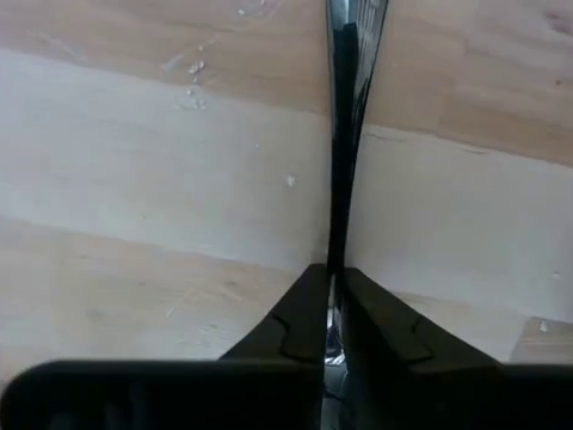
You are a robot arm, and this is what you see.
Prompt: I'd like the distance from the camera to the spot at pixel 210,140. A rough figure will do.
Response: Around 10 cm.

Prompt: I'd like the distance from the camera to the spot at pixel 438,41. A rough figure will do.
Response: Around 9 cm.

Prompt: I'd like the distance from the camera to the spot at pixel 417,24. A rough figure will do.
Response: Around 9 cm.

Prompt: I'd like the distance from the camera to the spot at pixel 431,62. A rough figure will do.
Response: Around 9 cm.

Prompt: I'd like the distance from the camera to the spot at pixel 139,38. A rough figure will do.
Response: Around 9 cm.

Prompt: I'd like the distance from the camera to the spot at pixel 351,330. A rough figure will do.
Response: Around 9 cm.

